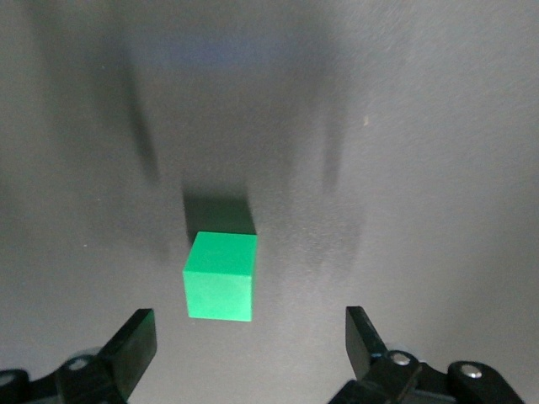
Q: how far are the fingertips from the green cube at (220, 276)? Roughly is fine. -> The gap is 3 cm.
